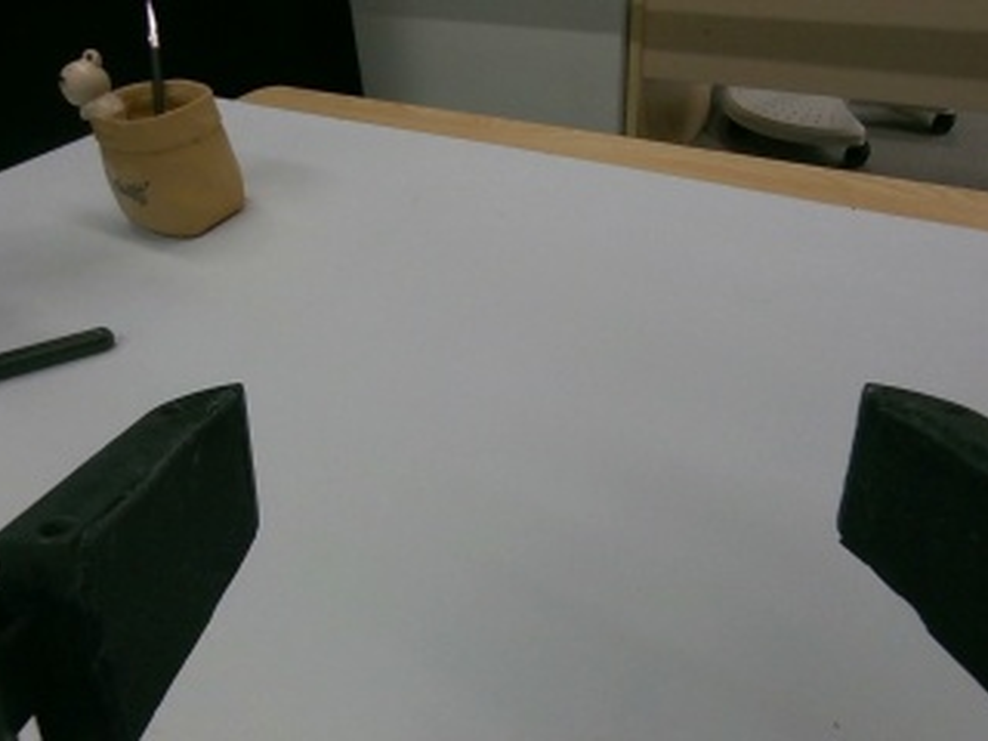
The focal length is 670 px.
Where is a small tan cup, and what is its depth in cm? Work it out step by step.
Location: (168, 152)
Endpoints: (141, 85), (195, 233)
Apparent span = sqrt((195 - 141)**2 + (233 - 85)**2) = 158 px
Actual span ~ 10.1 cm
Distance = focal length * actual span / apparent span = 670 * 10.1 / 158 = 42.8 cm
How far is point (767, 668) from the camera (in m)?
0.19
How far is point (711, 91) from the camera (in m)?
1.91
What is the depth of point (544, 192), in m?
0.44
